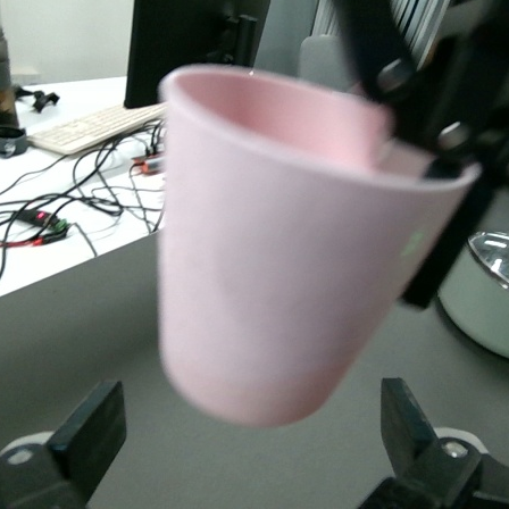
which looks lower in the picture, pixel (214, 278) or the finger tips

the finger tips

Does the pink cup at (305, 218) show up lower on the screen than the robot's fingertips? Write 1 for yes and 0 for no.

0

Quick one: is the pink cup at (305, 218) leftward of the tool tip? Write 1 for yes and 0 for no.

0

